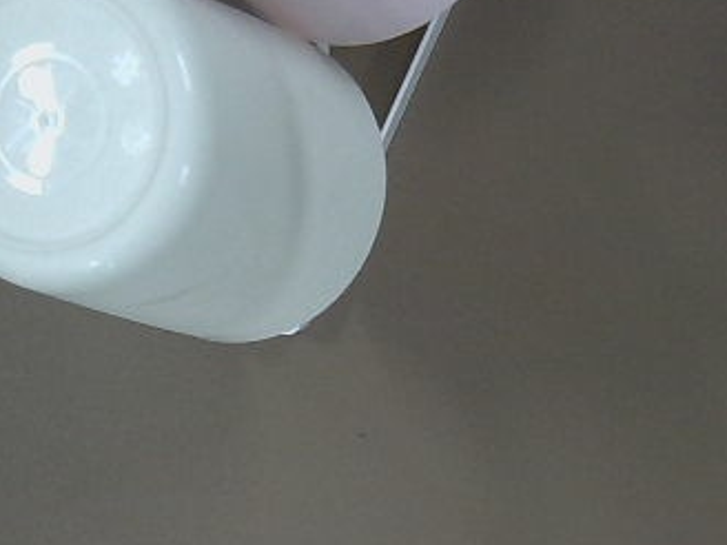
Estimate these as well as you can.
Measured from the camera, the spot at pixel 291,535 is 34.1 cm away.
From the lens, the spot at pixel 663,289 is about 31.8 cm away.
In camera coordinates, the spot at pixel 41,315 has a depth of 35.3 cm.
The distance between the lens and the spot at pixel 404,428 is 33.3 cm.
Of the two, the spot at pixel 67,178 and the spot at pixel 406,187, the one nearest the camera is the spot at pixel 67,178.
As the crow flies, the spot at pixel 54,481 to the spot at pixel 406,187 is 15.8 cm.
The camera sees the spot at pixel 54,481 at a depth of 35.5 cm.
